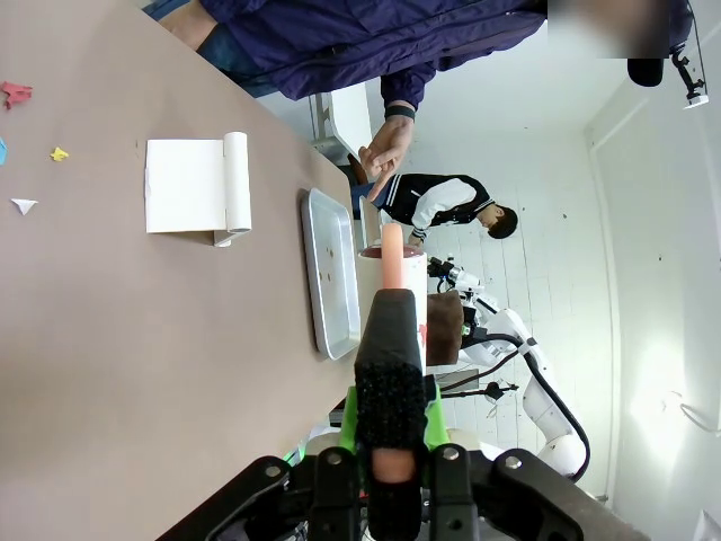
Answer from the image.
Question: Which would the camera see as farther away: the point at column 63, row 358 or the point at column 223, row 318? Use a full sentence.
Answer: Of the point at column 63, row 358 and the point at column 223, row 318, the one farther from the camera is the point at column 223, row 318.

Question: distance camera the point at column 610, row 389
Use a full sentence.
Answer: The point at column 610, row 389 is at a depth of 3284 mm.

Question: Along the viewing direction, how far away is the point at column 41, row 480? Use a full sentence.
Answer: The point at column 41, row 480 sits 208 mm from the camera.

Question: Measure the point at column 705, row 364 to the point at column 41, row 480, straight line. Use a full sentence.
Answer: The actual distance between the point at column 705, row 364 and the point at column 41, row 480 is close to 2847 mm.

